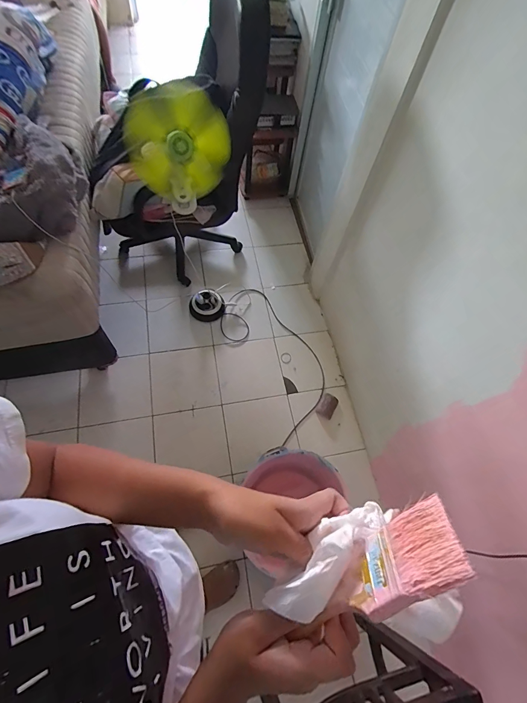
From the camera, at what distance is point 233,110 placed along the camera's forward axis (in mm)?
1235

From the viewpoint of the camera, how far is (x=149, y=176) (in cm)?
126.7

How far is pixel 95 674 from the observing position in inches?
9.12

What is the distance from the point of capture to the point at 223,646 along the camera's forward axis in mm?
297

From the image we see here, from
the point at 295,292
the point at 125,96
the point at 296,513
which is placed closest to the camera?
the point at 296,513

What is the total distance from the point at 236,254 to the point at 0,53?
1170 millimetres

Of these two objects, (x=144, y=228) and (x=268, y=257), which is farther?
(x=268, y=257)

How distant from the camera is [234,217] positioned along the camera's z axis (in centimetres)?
184.5

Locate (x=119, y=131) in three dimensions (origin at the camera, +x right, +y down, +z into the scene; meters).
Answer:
(-0.552, -0.846, 1.312)

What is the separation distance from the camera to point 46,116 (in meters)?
1.402

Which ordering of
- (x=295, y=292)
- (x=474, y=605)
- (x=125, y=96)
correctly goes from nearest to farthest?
(x=474, y=605)
(x=125, y=96)
(x=295, y=292)

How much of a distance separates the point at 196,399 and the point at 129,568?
126.0 centimetres

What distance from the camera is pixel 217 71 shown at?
1.297 metres

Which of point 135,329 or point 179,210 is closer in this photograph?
point 179,210

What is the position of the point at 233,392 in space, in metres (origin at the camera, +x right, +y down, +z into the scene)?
(-0.140, 0.191, 1.603)

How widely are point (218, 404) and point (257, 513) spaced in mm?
1278

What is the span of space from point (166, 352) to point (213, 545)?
0.866 meters

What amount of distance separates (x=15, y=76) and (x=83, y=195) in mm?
410

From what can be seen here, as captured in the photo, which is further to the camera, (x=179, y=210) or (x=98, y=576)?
(x=179, y=210)

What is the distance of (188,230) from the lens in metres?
1.934

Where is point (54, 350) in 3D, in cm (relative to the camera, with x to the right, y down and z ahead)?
(-86.3, -0.4, 141.0)

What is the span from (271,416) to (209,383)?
329 millimetres

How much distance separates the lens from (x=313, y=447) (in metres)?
1.501
